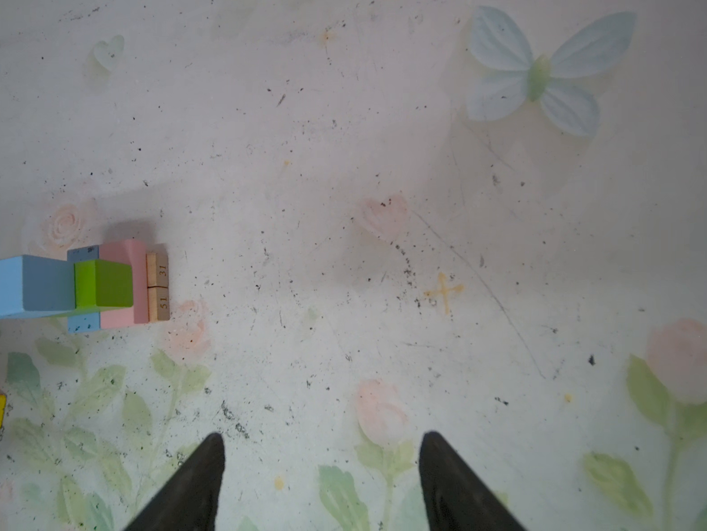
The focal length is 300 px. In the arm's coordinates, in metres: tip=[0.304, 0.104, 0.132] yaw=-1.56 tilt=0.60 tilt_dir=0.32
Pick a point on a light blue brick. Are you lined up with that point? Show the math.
Light blue brick: pixel (84, 321)
Spot straight below the gripper: (355, 371)
Offset right in the picture ~ -0.199 m
Offset up in the picture ~ 0.033 m
Picture right, in the arm's axes = (cos(yaw), sin(yaw)) = (cos(-1.56), sin(-1.56)) = (0.011, -1.000)
Picture up, in the arm's axes = (-sin(yaw), cos(yaw)) = (1.000, 0.011)
Move = offset right * picture right + offset up * picture up = -0.199 * (0.011, -1.000) + 0.033 * (1.000, 0.011) = (0.031, 0.199) m
Goal = tip + move = (0.304, 0.104) + (0.031, 0.199) = (0.335, 0.303) m
Length of the move = sqrt(0.031**2 + 0.199**2) = 0.201 m
Lined up (within 0.02 m)? 0.201 >= 0.02, so no
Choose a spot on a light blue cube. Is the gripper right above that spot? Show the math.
Light blue cube: pixel (24, 287)
Spot straight below the gripper: (355, 371)
Offset right in the picture ~ -0.172 m
Offset up in the picture ~ 0.054 m
Picture right, in the arm's axes = (cos(yaw), sin(yaw)) = (cos(-1.56), sin(-1.56)) = (0.011, -1.000)
Picture up, in the arm's axes = (-sin(yaw), cos(yaw)) = (1.000, 0.011)
Move = offset right * picture right + offset up * picture up = -0.172 * (0.011, -1.000) + 0.054 * (1.000, 0.011) = (0.052, 0.173) m
Goal = tip + move = (0.304, 0.104) + (0.052, 0.173) = (0.356, 0.277) m
Length of the move = sqrt(0.052**2 + 0.173**2) = 0.181 m
Lined up (within 0.02 m)? 0.181 >= 0.02, so no
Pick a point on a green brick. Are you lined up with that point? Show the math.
Green brick: pixel (103, 282)
Spot straight below the gripper: (355, 371)
Offset right in the picture ~ -0.158 m
Offset up in the picture ~ 0.058 m
Picture right, in the arm's axes = (cos(yaw), sin(yaw)) = (cos(-1.56), sin(-1.56)) = (0.011, -1.000)
Picture up, in the arm's axes = (-sin(yaw), cos(yaw)) = (1.000, 0.011)
Move = offset right * picture right + offset up * picture up = -0.158 * (0.011, -1.000) + 0.058 * (1.000, 0.011) = (0.056, 0.159) m
Goal = tip + move = (0.304, 0.104) + (0.056, 0.159) = (0.360, 0.263) m
Length of the move = sqrt(0.056**2 + 0.159**2) = 0.169 m
Lined up (within 0.02 m)? 0.169 >= 0.02, so no
